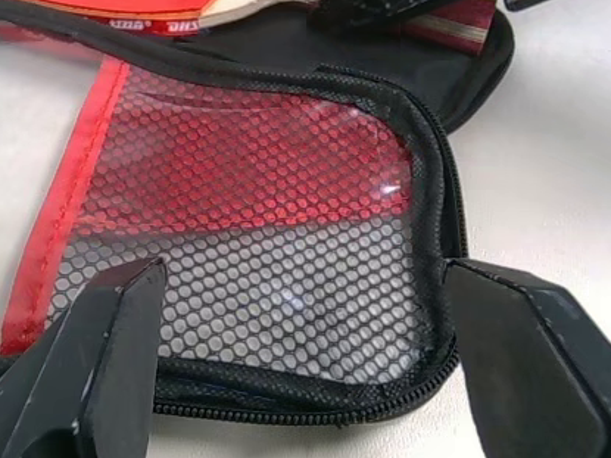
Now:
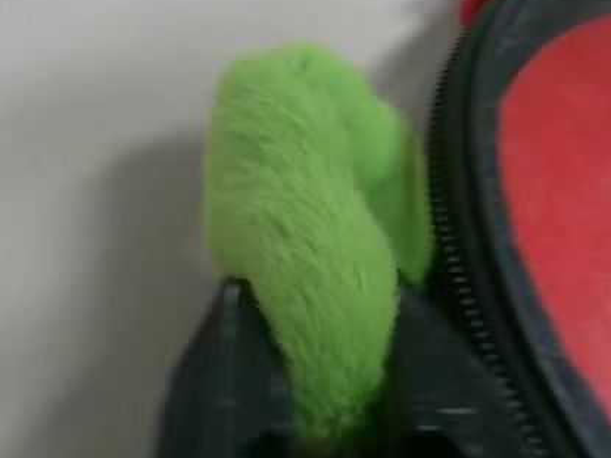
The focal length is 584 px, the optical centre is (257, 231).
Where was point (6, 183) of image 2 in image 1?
out of view
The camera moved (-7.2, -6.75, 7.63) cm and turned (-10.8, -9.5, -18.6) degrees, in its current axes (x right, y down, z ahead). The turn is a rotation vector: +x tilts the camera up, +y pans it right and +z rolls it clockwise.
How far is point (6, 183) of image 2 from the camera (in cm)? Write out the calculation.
Match in image 1: out of view, so can't triangulate
Estimated depth ~ 10.9 cm
